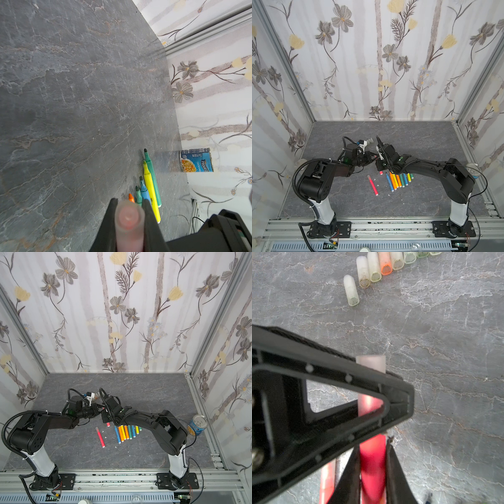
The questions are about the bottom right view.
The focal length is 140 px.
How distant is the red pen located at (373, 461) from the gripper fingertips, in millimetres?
about 18 millimetres
